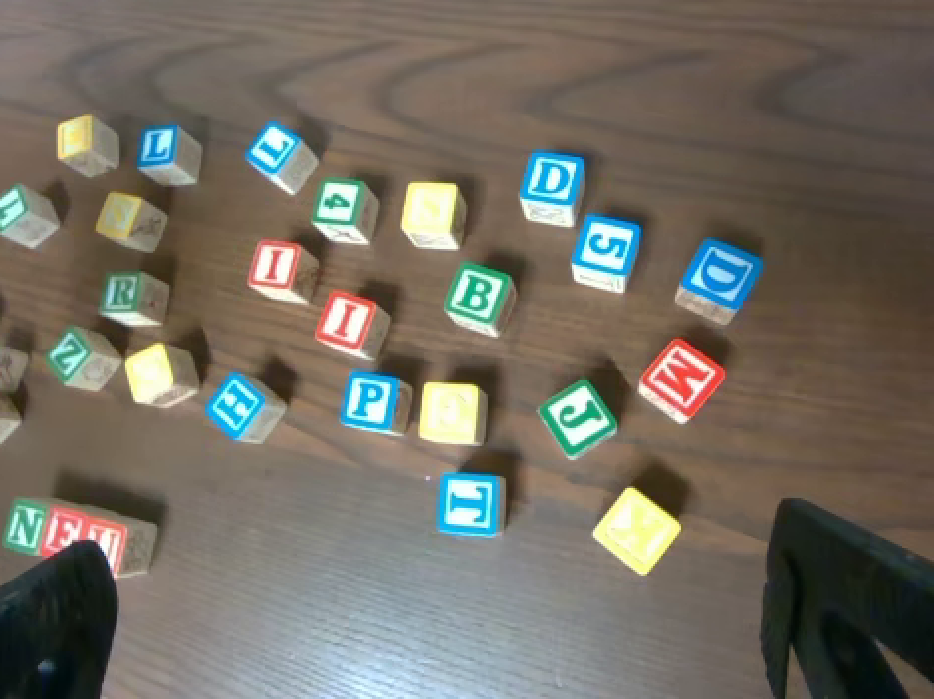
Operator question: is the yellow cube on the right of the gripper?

Yes

